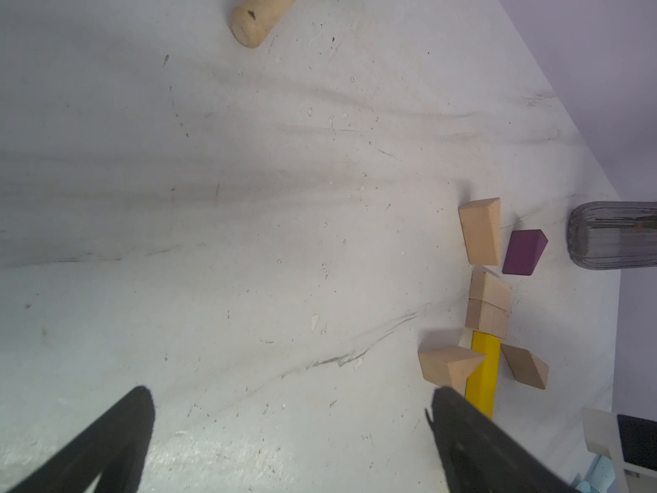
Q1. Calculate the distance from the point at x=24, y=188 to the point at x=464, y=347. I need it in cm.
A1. I get 35.6 centimeters.

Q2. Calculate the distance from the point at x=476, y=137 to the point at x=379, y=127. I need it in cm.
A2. I get 15.7 centimeters.

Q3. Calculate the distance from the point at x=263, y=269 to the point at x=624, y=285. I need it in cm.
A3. I get 86.4 centimeters.

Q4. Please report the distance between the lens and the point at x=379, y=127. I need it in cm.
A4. Somewhere near 24.9 centimeters.

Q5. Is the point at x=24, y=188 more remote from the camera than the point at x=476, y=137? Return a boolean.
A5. False

